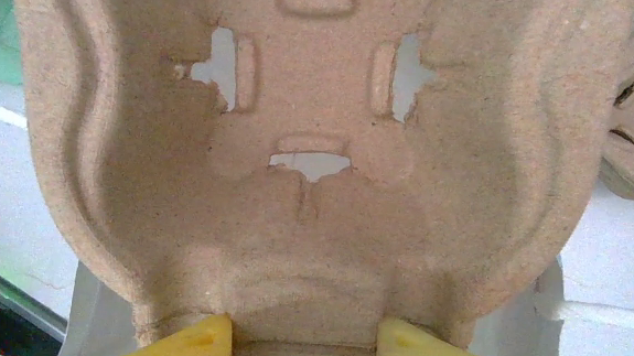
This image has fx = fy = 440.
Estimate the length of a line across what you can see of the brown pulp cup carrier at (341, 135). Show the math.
Real size: about 10.0 cm
Edges: (30, 135), (604, 135)
Size in the image = 604 - 30 = 574 px
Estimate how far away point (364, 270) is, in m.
0.090
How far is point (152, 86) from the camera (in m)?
0.087
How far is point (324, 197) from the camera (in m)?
0.106
